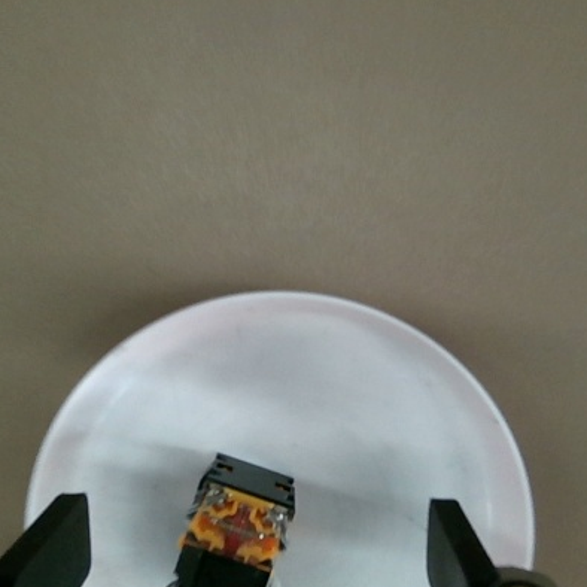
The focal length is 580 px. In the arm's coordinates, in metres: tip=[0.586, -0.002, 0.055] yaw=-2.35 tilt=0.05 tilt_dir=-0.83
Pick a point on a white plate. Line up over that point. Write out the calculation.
White plate: at (316, 388)
Where the gripper would land: (271, 450)
Gap right in the image ≈ 0.017 m
Gap up in the image ≈ 0.024 m
Image right, in the arm's axes = (cos(yaw), sin(yaw)) = (cos(-2.35), sin(-2.35)) = (-0.703, -0.711)
Image up, in the arm's axes = (-sin(yaw), cos(yaw)) = (0.711, -0.703)
Move = gap right × image right + gap up × image up = 0.017 × (-0.703, -0.711) + 0.024 × (0.711, -0.703) = (0.005, -0.029) m
Goal = tip + move = (0.586, -0.002) + (0.005, -0.029) = (0.591, -0.031) m
Distance to move = √(0.005² + (-0.029)²) = 0.029 m
Lined up to begin with (within 0.02 m)? 0.029 ≥ 0.02, so no
